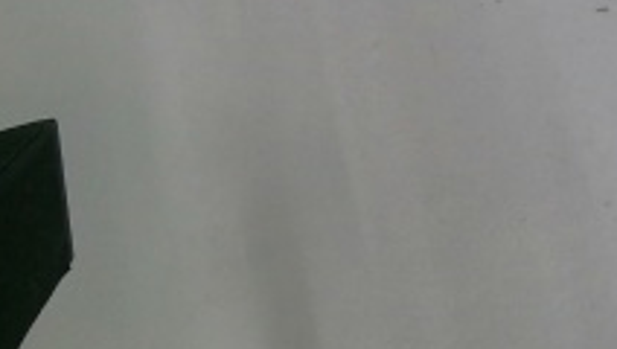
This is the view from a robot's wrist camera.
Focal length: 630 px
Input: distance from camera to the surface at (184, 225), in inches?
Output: 8.4 inches.
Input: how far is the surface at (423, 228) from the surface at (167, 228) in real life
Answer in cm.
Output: 8.6 centimetres.
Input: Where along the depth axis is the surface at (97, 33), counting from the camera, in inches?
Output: 8.7 inches.
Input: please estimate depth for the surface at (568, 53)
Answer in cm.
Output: 22.8 centimetres.
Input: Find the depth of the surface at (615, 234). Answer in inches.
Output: 8.7 inches.
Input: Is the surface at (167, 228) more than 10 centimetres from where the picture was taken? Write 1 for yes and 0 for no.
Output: 1
